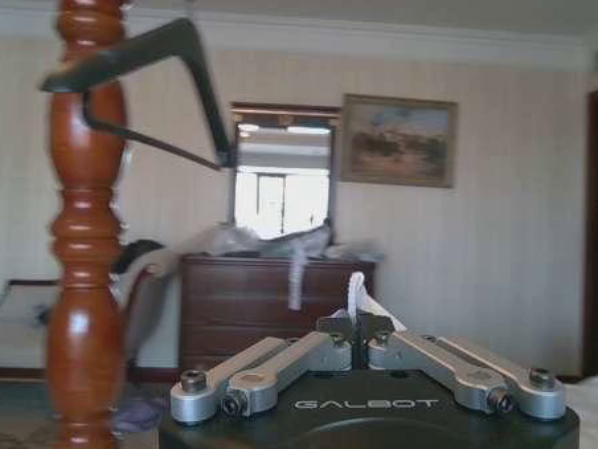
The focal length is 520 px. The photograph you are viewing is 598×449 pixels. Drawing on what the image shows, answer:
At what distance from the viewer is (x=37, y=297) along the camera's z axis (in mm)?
3390

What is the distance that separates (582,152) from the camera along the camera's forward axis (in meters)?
3.669

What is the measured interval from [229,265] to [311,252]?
1.624 feet

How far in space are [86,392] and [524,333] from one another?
364.8cm

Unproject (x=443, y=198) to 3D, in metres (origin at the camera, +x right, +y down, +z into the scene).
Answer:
(1.026, -0.188, 3.648)

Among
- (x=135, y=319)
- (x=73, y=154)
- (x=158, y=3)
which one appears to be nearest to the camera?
(x=73, y=154)

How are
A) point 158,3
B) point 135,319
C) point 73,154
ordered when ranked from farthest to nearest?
point 158,3
point 135,319
point 73,154

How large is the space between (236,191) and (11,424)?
1821 mm

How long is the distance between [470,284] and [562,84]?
5.273ft

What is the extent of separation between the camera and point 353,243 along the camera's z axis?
10.767ft

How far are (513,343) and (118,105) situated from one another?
366.7 cm

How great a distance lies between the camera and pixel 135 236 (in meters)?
3.586

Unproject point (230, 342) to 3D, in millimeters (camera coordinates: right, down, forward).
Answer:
(-399, 693, 3127)

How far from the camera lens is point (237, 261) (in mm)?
3131

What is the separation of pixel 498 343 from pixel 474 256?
2.084 feet

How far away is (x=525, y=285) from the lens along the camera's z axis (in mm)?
3658

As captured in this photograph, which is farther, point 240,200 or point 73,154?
point 240,200

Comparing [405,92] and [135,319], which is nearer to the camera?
[135,319]

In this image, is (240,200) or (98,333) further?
(240,200)

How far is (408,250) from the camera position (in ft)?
11.944

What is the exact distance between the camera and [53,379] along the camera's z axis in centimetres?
54.1

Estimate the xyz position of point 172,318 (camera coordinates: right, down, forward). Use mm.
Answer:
(-843, 628, 3563)

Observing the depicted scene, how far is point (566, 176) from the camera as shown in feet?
12.032
